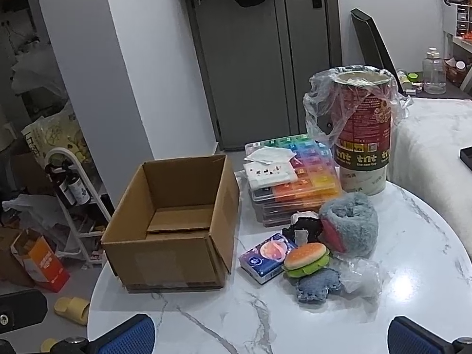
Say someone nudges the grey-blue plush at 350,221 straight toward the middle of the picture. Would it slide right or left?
left
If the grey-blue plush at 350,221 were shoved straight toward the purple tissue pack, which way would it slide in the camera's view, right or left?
left
